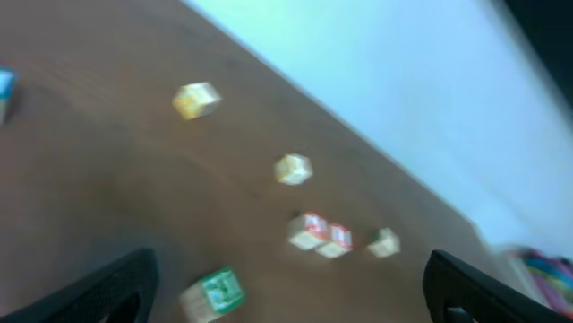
How far is it from the fingertips to the red-and-white block at (337, 246)? (in inches)
11.3

From the tips of the fingers, how far is it to the blue-and-yellow block at (11, 84)? (in inches)
9.3

